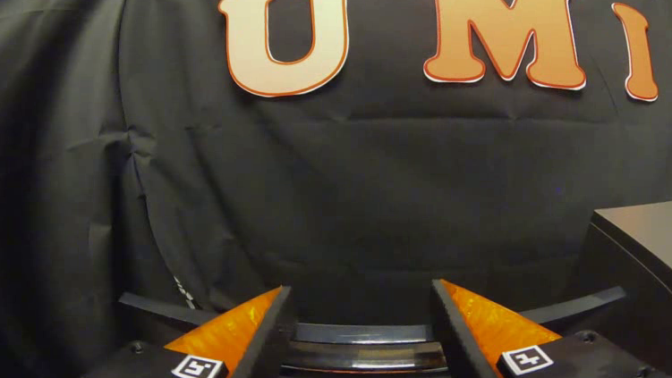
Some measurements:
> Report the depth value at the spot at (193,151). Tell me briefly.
Depth: 64.1 centimetres.
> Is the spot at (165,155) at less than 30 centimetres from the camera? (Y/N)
N.
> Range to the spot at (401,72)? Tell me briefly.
49.4 centimetres or so.
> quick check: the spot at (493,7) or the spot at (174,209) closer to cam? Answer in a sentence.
It looks like the spot at (493,7) is nearer.
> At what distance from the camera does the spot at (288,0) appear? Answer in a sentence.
That's 48.1 centimetres.
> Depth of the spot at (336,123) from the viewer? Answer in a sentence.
Its depth is about 55.5 centimetres.
